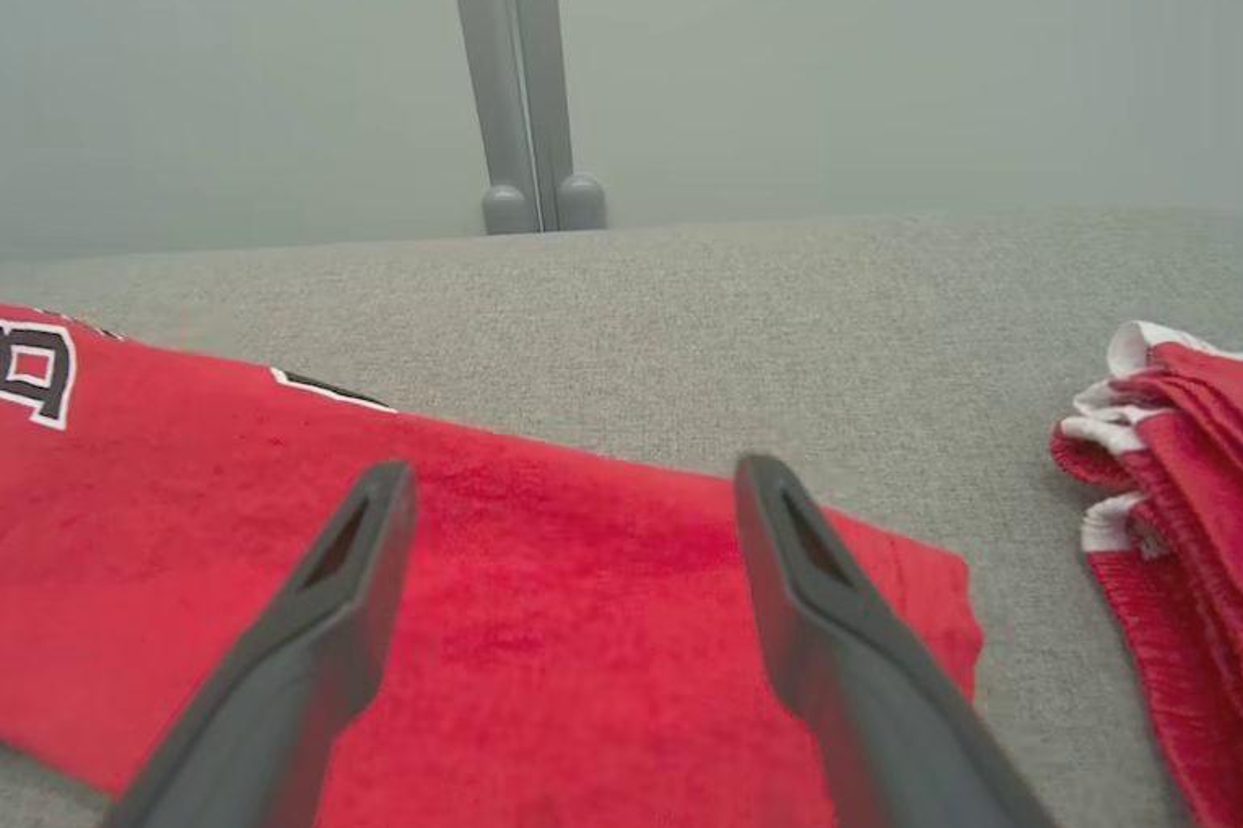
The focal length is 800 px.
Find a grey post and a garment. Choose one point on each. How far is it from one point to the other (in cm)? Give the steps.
Grey post: at (534, 28), depth: about 55.5 cm
Garment: at (187, 553), depth: about 20.1 cm
Difference in the image plane: about 31.9 cm
Depth difference = 55.5 - 20.1 = 35.4 cm
Distance = sqrt(difference in the image plane^2 + depth difference^2) = sqrt(31.9^2 + 35.4^2) = 47.7 cm
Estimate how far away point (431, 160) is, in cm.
62.7
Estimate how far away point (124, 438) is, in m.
0.203
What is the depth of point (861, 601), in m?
0.084
